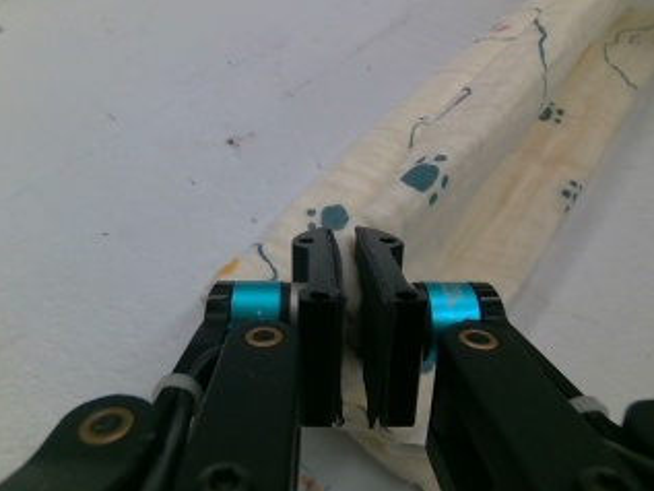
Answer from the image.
Prompt: Depth estimate for pixel (x=21, y=194), please. [centimetres] Just the number.
Response: 16.5

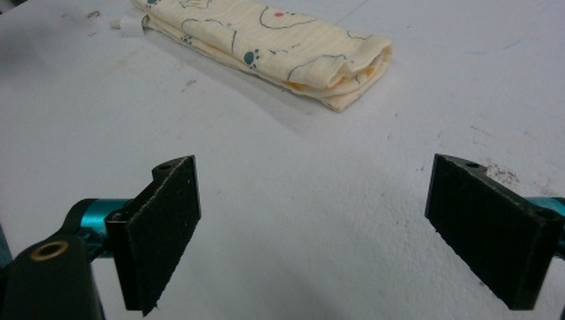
Prompt: Depth estimate for pixel (x=351, y=80), please. [centimetres] Just the number.
Response: 19.0

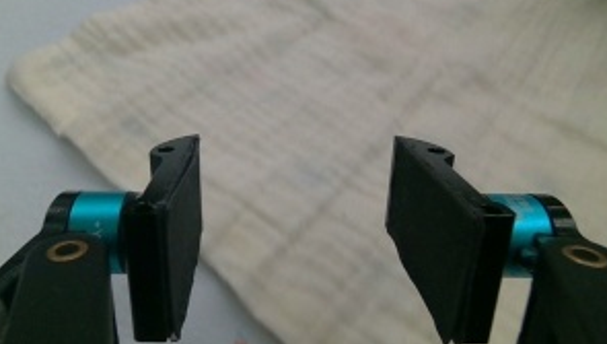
Prompt: Depth estimate for pixel (x=177, y=21), please. [centimetres] Just the number.
Response: 23.3

